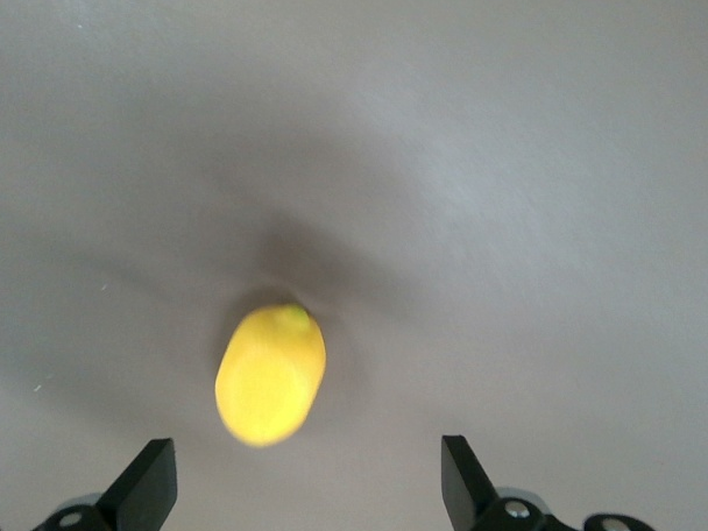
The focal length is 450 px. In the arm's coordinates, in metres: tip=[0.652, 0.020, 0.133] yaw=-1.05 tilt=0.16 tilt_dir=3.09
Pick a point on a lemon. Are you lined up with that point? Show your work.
Lemon: at (271, 368)
Going straight down, the gripper lands at: (336, 322)
Error right in the picture ≈ -0.031 m
Error up in the picture ≈ -0.008 m
Picture right, in the arm's axes = (cos(yaw), sin(yaw)) = (cos(-1.05), sin(-1.05)) = (0.498, -0.867)
Picture up, in the arm's axes = (-sin(yaw), cos(yaw)) = (0.867, 0.498)
Move = error right × picture right + error up × picture up = -0.031 × (0.498, -0.867) + (-0.008) × (0.867, 0.498) = (-0.022, 0.023) m
Goal = tip + move = (0.652, 0.020) + (-0.022, 0.023) = (0.630, 0.043) m
Distance to move = √((-0.022)² + 0.023²) = 0.032 m
Lined up (within 0.02 m)? 0.032 ≥ 0.02, so no
